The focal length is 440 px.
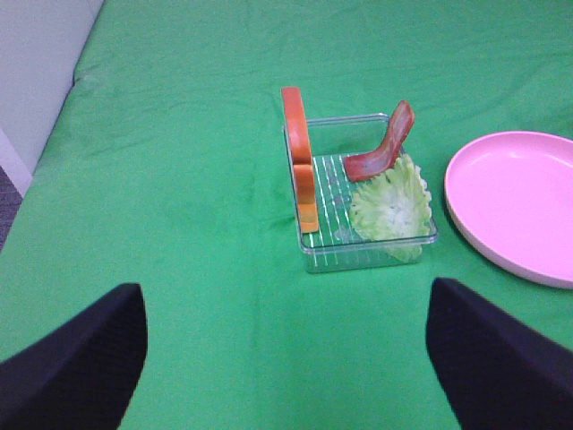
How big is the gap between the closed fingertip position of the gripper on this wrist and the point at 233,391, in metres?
0.293

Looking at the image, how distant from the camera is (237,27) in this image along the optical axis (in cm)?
79.5

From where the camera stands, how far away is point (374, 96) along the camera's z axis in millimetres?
651

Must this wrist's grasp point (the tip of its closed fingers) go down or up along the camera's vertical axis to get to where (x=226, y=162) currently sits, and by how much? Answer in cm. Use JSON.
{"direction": "up", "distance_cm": 7.4}

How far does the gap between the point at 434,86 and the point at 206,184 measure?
375 millimetres

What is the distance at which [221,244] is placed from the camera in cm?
47.8

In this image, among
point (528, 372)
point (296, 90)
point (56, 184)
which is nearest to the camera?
point (528, 372)

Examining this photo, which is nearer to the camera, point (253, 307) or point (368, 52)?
point (253, 307)

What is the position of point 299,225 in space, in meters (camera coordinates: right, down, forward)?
(0.015, 0.030, 0.440)

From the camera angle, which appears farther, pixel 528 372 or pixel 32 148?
pixel 32 148

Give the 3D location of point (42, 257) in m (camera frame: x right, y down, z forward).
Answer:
(-0.256, 0.066, 0.471)

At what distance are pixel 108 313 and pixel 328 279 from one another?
0.363 m

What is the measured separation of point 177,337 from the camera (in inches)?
16.12

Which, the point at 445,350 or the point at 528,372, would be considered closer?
the point at 528,372

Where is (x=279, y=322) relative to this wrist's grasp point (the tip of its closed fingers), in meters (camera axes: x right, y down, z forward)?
(-0.005, 0.088, 0.296)

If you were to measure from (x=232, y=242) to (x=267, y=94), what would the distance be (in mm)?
272

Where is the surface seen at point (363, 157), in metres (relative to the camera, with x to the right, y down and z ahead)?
(0.100, -0.048, 0.557)

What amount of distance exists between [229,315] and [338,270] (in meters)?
0.118

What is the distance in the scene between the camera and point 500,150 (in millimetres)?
542

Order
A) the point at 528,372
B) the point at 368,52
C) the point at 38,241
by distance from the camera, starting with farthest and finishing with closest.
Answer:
the point at 368,52
the point at 38,241
the point at 528,372

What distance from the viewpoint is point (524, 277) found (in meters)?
0.430

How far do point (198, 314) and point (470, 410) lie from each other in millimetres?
353

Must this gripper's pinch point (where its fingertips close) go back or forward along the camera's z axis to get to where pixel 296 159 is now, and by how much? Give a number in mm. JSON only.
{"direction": "forward", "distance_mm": 291}

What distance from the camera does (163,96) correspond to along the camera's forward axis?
2.165 feet

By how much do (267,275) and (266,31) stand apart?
498 mm

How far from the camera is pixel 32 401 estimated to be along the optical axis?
6.9 cm

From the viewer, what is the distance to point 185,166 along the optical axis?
0.559 m
